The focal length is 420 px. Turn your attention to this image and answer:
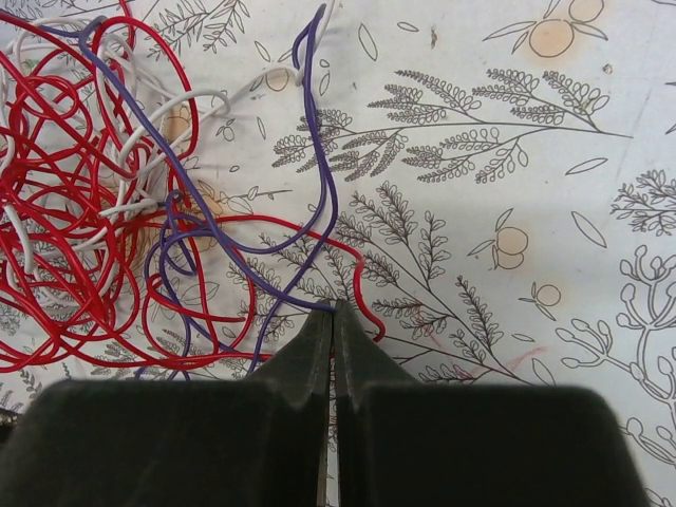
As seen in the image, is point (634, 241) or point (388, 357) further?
point (634, 241)

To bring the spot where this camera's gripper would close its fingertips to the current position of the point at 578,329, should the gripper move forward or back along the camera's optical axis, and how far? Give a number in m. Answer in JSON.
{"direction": "back", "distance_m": 0.022}

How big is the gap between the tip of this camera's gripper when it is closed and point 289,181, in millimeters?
50

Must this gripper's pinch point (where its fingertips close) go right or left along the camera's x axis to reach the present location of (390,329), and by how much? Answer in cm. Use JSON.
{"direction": "right", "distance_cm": 2.0}

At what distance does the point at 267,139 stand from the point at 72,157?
0.325 feet

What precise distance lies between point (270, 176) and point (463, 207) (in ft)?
0.231

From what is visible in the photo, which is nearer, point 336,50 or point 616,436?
point 616,436

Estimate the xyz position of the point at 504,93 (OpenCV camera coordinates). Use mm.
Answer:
(51, -50, 125)

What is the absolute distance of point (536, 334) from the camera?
0.432 ft

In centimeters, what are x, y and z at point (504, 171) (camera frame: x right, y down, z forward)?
(5.2, -2.7, 12.8)

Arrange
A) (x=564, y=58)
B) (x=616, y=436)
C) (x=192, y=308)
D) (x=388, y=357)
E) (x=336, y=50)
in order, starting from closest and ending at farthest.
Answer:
(x=616, y=436) → (x=388, y=357) → (x=564, y=58) → (x=336, y=50) → (x=192, y=308)

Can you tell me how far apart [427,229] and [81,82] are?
0.160 metres

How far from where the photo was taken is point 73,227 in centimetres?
17.7

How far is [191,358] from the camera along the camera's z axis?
17.4cm

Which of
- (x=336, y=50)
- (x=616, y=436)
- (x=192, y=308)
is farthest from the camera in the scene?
(x=192, y=308)

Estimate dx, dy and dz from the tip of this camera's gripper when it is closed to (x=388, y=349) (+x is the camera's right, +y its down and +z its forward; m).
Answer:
(0.019, 0.014, 0.000)

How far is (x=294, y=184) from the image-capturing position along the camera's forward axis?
153mm

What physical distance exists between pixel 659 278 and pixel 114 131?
0.635ft

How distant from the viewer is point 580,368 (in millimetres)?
129

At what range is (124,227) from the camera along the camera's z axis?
173 millimetres

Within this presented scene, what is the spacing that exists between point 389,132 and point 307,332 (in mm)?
72

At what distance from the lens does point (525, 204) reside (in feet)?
0.419

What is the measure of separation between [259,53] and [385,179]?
66 mm

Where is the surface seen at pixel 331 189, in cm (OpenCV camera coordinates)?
(-0.3, -2.4, 14.8)

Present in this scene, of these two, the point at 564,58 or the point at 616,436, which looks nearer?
the point at 616,436

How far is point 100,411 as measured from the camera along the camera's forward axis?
1.29 inches

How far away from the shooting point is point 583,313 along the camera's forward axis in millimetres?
126
